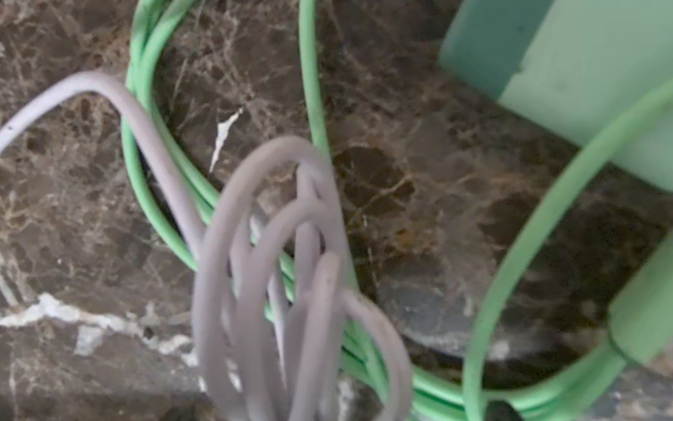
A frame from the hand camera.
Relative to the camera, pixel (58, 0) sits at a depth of 13.9 cm.
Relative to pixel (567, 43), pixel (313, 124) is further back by 4.0 cm.
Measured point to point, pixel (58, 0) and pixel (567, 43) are 13.5 cm apart.
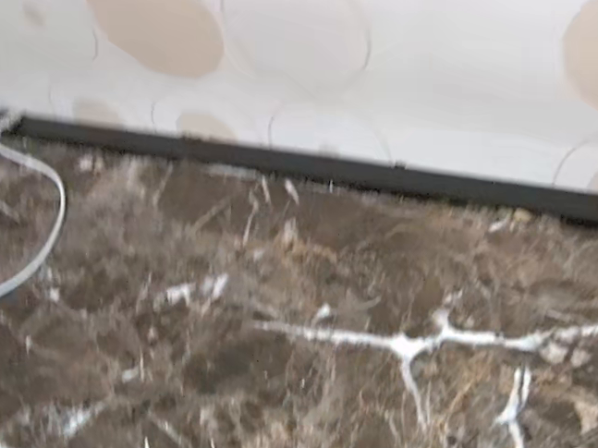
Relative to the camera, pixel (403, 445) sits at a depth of 34.9 cm.
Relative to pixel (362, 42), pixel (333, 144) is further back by 9.1 cm.
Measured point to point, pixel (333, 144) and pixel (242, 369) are 17.2 cm apart.
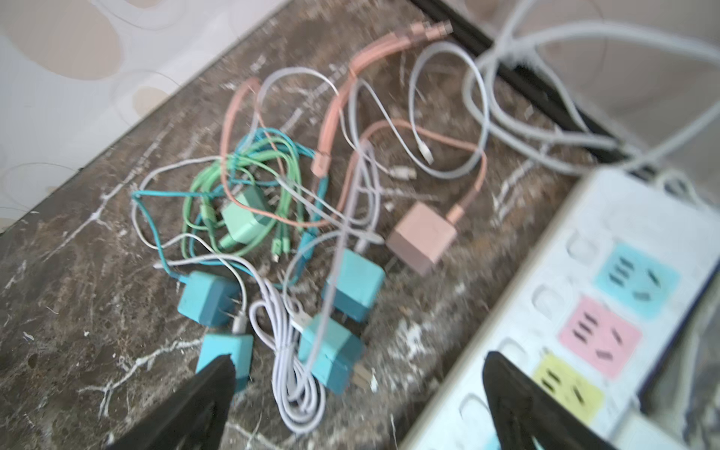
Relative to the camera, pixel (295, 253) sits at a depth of 26.0 cm.
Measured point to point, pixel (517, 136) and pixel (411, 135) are 9.7 cm apart.
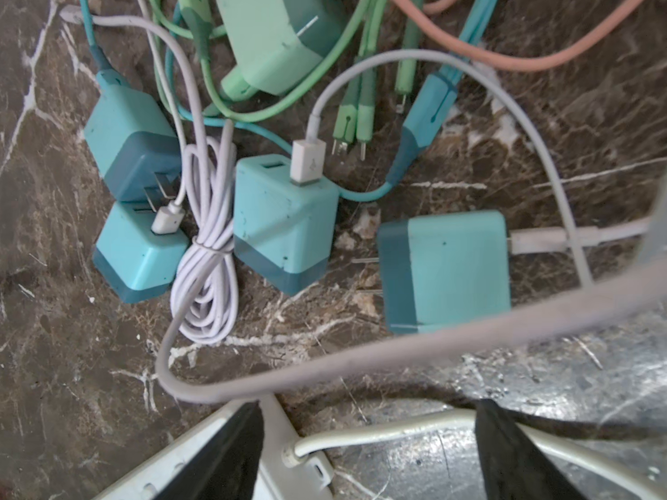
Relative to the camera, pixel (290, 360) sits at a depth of 17.6 cm.
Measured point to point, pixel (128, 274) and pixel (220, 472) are 15.1 cm apart.
